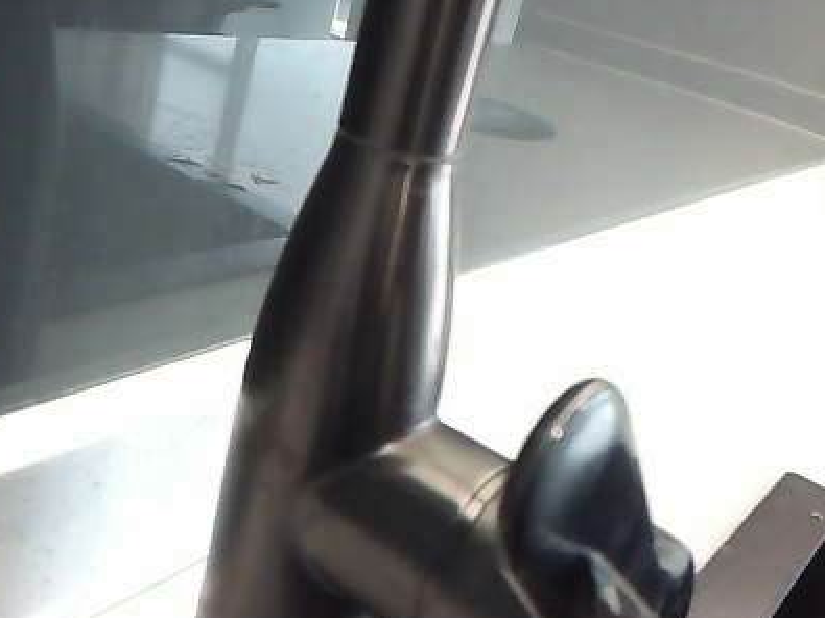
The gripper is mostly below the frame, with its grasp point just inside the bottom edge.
Centering the tool tip on the faucet calls for a sideways translation of 0.7 centimeters right.
